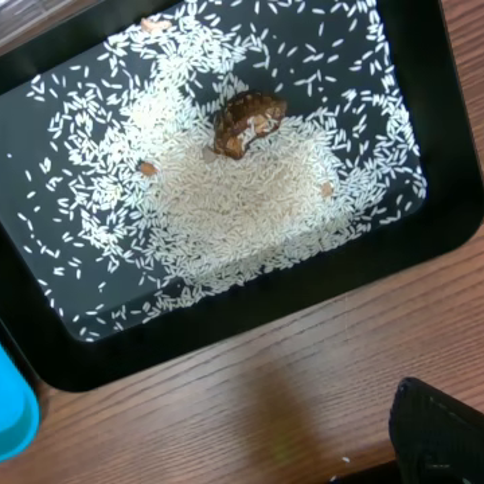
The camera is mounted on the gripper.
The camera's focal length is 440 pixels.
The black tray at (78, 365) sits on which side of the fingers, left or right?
left
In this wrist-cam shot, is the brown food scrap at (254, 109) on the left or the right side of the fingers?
right
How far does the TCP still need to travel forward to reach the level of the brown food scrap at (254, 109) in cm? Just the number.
16.6
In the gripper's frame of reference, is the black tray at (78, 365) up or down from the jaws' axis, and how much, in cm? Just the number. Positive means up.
-12.3
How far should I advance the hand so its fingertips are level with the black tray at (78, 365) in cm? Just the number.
15.5
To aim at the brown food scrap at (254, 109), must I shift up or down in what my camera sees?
up
